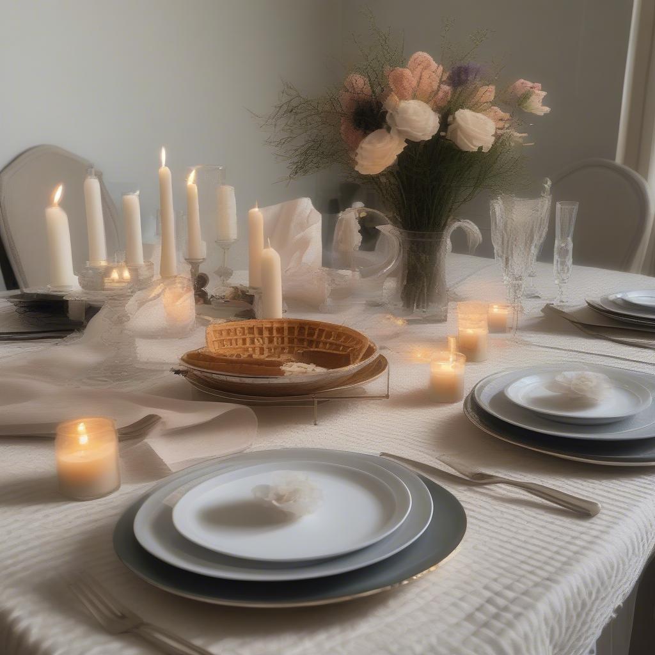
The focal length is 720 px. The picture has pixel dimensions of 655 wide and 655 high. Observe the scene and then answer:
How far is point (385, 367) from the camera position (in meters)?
0.90

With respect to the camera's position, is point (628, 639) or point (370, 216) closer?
point (628, 639)

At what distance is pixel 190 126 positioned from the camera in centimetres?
305

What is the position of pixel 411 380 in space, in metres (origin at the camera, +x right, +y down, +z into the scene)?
(0.11, 0.07, 0.96)

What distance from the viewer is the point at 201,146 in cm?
312

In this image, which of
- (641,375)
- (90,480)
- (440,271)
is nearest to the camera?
(90,480)

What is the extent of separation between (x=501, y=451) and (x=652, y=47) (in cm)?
250

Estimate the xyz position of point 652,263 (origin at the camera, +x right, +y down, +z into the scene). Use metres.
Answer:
(1.27, -0.25, 2.80)

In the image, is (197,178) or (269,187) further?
(269,187)

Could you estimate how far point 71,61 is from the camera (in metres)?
2.57

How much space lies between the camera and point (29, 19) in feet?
7.94

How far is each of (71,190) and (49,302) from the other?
4.66 feet

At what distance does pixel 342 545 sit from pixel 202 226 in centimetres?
198

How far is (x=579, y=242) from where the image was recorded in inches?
96.2

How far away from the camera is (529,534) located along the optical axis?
57 centimetres

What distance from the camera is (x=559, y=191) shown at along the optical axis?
8.29 feet

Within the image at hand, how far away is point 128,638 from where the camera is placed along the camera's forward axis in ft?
1.44

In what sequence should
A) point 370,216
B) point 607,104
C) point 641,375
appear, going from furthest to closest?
point 607,104 > point 370,216 > point 641,375

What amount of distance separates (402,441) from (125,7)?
250cm

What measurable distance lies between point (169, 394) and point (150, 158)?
224 centimetres

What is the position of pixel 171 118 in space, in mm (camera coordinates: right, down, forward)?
(-644, -863, 2965)

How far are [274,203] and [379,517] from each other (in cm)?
307

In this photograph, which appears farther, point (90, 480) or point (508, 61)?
point (508, 61)
